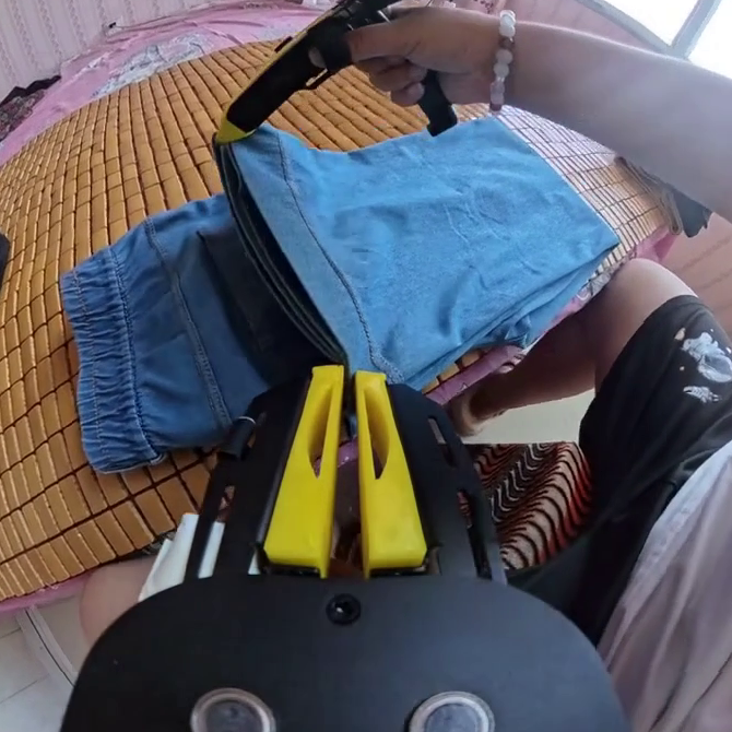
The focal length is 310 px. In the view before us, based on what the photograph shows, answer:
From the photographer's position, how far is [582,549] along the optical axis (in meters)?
0.17

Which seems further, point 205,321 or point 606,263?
point 606,263

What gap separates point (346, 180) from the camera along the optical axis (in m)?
0.28

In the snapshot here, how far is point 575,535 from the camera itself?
22.1 cm

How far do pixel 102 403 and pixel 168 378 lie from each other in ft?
0.17

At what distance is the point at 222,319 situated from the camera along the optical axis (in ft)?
0.68

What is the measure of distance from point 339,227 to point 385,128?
0.22m

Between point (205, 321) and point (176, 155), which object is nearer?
point (205, 321)

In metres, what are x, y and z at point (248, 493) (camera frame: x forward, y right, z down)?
(0.069, -0.029, 0.032)

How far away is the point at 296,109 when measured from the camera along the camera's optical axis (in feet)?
1.12

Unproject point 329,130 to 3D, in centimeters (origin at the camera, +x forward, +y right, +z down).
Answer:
(32.8, -4.5, -30.4)

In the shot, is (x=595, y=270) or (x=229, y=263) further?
(x=595, y=270)

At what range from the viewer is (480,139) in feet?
1.13

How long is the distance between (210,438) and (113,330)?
0.369 ft

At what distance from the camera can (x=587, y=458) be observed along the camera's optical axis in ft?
0.88

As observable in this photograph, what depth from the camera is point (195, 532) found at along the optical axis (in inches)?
2.35

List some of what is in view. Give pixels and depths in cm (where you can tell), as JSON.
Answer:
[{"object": "mat", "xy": [111, 150]}, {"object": "jeans", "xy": [417, 243], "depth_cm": 26.5}]

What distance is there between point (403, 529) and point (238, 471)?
45mm
